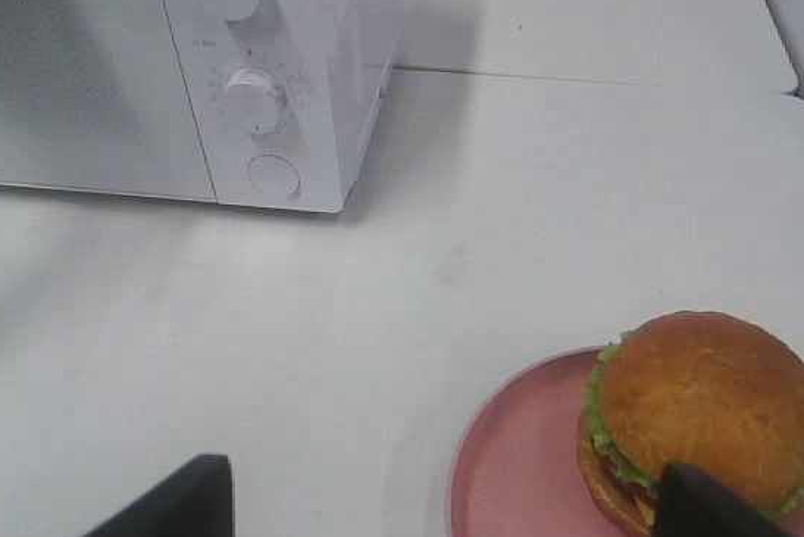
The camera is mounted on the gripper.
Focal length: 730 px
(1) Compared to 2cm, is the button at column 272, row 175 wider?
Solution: Yep
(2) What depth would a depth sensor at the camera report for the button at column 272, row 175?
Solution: 51.6cm
